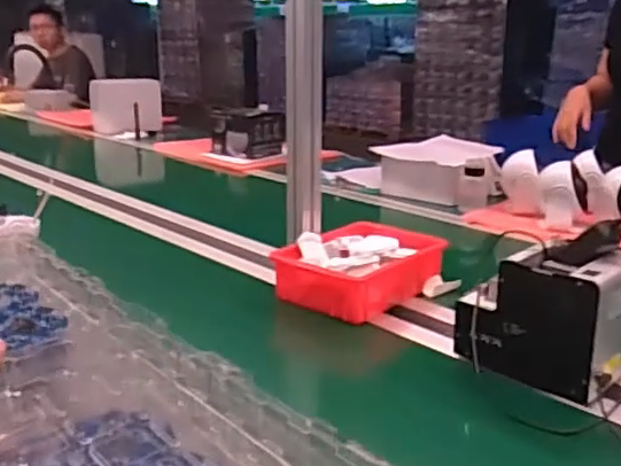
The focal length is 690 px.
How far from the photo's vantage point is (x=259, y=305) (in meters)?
1.227

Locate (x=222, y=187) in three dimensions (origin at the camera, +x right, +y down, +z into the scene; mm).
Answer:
(-305, -157, 2378)

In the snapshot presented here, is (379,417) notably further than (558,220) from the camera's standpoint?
No

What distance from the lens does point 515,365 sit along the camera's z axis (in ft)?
2.643

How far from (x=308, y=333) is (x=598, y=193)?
69.4 cm

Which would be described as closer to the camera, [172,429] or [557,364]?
[172,429]

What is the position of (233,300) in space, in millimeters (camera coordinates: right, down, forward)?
(-140, 122, 1254)

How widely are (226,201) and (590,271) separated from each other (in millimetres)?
1733

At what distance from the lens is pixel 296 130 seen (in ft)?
3.588

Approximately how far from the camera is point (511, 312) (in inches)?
31.56

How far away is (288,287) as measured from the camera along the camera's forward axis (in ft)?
3.373

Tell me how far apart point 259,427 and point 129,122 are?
2.605 m

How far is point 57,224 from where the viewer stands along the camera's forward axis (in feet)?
4.554

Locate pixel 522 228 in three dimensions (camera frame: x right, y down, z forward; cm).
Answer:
(44.5, -0.8, 144.6)

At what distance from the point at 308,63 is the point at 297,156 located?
0.477ft

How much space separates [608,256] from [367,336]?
0.362m

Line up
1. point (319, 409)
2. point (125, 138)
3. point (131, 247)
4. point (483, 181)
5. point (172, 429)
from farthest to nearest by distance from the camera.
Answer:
point (125, 138) → point (483, 181) → point (131, 247) → point (319, 409) → point (172, 429)

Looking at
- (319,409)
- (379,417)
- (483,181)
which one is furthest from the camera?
(483,181)

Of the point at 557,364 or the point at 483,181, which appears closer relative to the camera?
the point at 557,364

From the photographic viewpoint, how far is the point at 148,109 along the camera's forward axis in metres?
2.784

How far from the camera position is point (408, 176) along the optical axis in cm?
173.0

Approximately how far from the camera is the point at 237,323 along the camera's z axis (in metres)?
1.249

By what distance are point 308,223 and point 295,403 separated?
32.8 cm
